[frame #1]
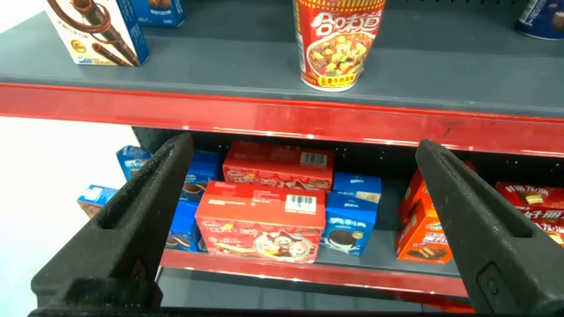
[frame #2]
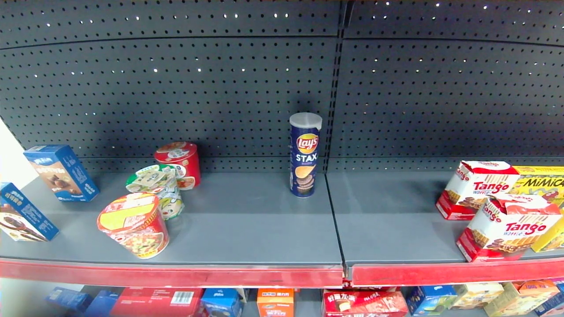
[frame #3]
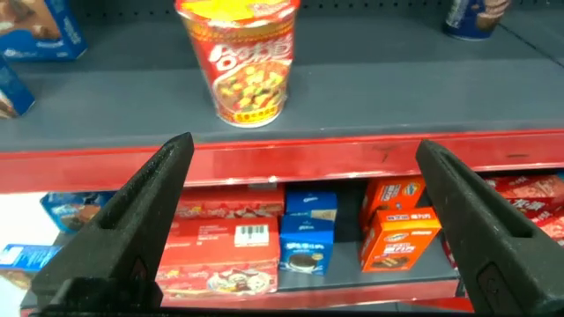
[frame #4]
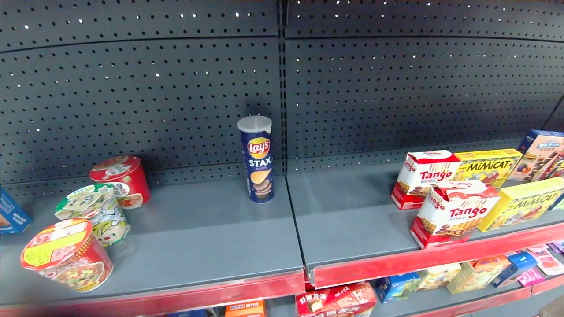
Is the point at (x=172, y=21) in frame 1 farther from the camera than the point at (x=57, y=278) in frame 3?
yes
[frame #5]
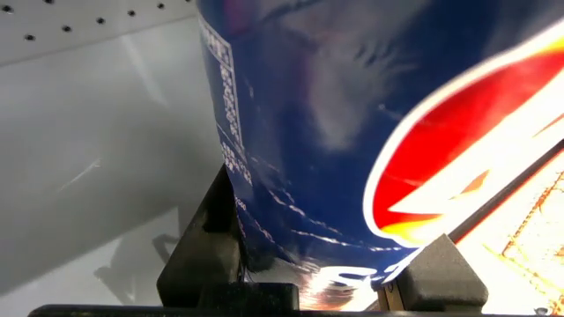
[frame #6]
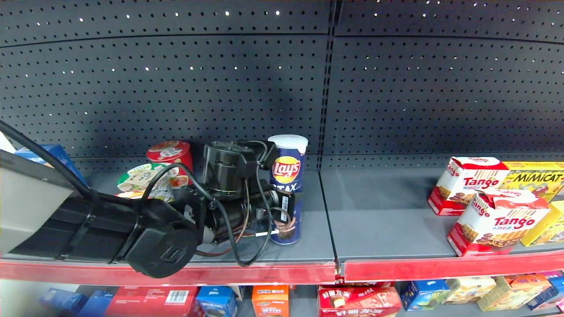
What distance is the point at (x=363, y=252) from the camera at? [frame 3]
roughly 22.3 inches
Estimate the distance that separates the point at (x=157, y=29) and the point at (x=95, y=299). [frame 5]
roughly 8.3 inches
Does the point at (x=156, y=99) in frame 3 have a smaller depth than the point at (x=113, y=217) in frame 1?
no
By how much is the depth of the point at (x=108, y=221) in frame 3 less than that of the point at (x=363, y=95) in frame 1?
9.1 inches
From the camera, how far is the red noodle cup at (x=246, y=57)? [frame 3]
roughly 9.1 inches
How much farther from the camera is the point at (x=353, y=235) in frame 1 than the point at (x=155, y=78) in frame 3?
8.9 inches
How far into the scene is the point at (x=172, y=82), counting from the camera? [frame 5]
roughly 9.1 inches
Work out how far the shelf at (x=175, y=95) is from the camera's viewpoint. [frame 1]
roughly 13.1 inches
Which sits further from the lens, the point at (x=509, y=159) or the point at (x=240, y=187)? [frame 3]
the point at (x=240, y=187)
